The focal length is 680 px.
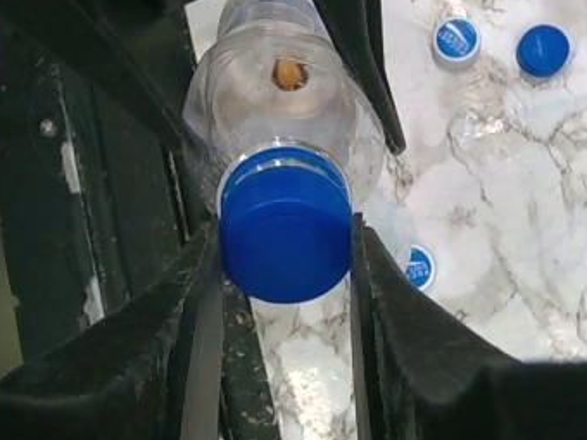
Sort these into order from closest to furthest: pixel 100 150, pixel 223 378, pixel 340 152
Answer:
pixel 223 378
pixel 340 152
pixel 100 150

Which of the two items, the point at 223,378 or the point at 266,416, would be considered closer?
the point at 223,378

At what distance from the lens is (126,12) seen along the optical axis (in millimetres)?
201

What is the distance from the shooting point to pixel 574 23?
15.78 inches

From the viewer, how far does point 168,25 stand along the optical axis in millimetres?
237

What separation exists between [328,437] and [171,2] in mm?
289

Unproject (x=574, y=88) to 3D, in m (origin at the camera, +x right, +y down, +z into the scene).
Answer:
(0.171, -0.079, 0.400)

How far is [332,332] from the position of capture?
425 millimetres

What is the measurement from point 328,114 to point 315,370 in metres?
0.28

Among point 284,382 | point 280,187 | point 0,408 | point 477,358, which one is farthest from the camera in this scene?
point 284,382

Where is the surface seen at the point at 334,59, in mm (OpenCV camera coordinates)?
(12, -47, 195)

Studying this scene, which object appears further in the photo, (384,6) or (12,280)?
(12,280)

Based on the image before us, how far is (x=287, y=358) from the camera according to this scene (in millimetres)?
430

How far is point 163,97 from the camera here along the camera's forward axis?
199 millimetres

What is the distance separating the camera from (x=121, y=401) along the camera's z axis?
6.4cm

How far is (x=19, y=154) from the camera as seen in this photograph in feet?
1.55

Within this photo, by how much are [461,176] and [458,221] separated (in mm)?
28

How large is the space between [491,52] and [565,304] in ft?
0.52

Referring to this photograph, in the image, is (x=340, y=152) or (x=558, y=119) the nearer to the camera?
(x=340, y=152)

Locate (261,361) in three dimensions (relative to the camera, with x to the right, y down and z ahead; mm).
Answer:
(-20, 90, 451)

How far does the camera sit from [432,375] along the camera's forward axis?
7.1cm

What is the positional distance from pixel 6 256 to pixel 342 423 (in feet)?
0.82

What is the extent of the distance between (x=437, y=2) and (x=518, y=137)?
0.328ft
